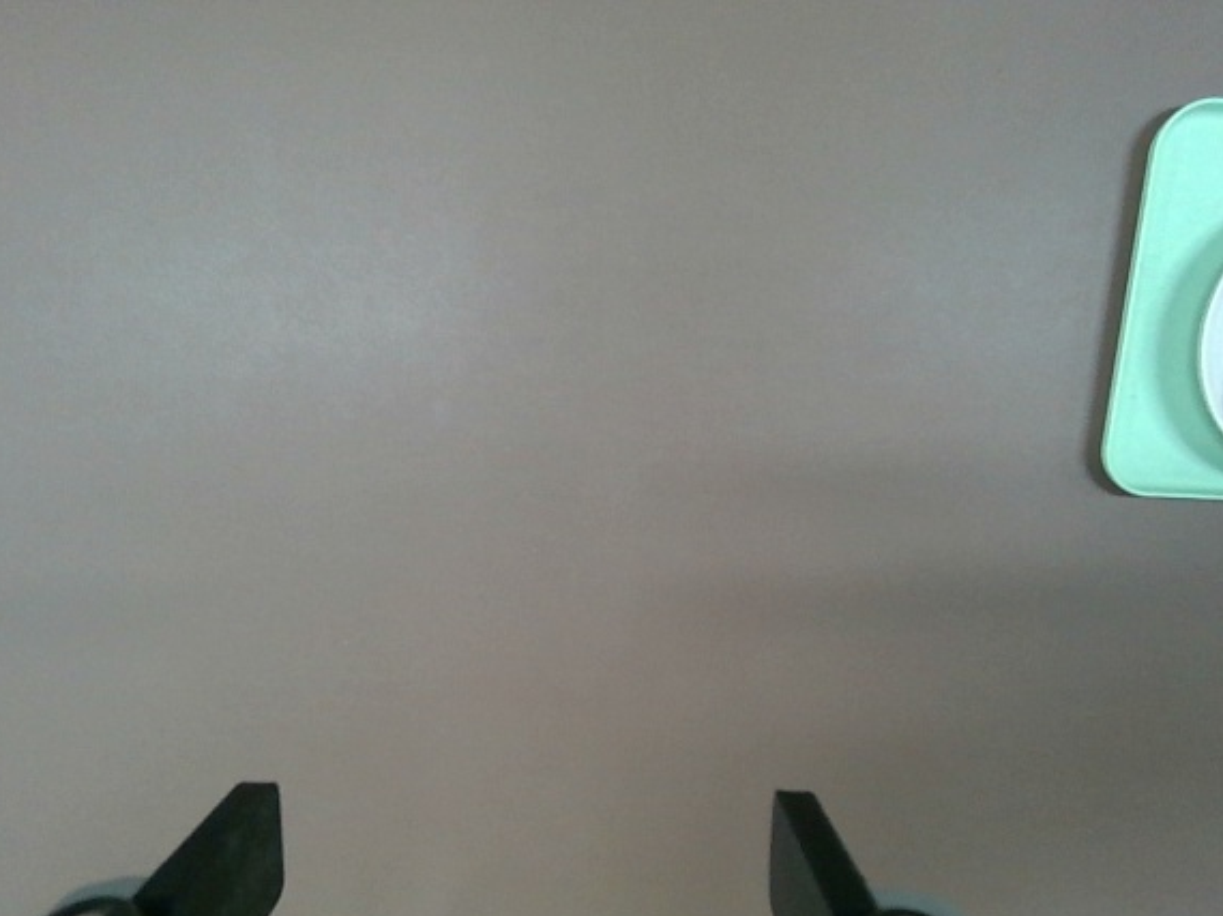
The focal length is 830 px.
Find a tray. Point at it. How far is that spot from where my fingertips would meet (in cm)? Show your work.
Where the fingertips would meet: pixel (527, 838), depth ≈ 16.4 cm
Tray: pixel (1166, 449), depth ≈ 59.1 cm
Forward = object depth - fingertip depth = 59.1 - 16.4 = 42.7 cm
Right of the fingertips ≈ 43.1 cm
Down from the fingertips ≈ -11.6 cm
Straight-line distance = sqrt(forward^2 + right^2 + down^2) = sqrt(42.7^2 + 43.1^2 + (-11.6)^2) = 61.8 cm
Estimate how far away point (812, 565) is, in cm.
61.6
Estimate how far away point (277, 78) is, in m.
0.565
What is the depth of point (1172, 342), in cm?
57.9
